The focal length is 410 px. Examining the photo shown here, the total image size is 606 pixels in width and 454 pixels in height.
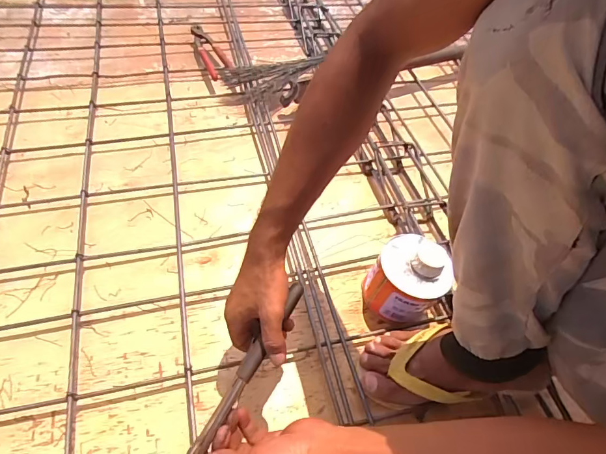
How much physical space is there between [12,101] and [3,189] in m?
0.241

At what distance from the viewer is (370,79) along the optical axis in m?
0.373

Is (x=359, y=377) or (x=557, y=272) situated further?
(x=359, y=377)

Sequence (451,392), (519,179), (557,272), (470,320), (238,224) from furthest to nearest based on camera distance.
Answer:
(238,224)
(451,392)
(470,320)
(557,272)
(519,179)

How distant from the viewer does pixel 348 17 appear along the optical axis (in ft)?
3.876

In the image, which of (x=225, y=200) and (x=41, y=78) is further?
(x=41, y=78)

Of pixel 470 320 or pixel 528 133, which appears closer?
pixel 528 133

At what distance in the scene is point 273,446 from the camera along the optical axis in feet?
1.192

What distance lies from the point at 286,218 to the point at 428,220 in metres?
0.389

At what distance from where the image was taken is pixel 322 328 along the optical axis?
0.579 m

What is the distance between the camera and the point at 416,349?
52.9cm

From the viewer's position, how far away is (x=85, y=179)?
692mm

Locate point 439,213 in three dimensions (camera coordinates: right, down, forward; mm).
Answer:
(243, -24, 758)

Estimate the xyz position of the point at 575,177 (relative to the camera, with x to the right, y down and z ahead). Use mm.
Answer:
(158, -29, 253)

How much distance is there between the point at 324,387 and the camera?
535mm

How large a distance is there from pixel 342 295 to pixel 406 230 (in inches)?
7.15

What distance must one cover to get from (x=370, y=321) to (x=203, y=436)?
28.9 cm

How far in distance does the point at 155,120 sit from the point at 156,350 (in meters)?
0.493

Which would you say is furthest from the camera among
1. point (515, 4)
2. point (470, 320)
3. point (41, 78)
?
point (41, 78)

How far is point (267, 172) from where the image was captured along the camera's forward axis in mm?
748

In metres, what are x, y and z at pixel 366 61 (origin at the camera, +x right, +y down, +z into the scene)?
(0.054, -0.145, 0.361)

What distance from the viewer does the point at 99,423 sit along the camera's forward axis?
475 millimetres

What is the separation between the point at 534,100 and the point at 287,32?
974 millimetres
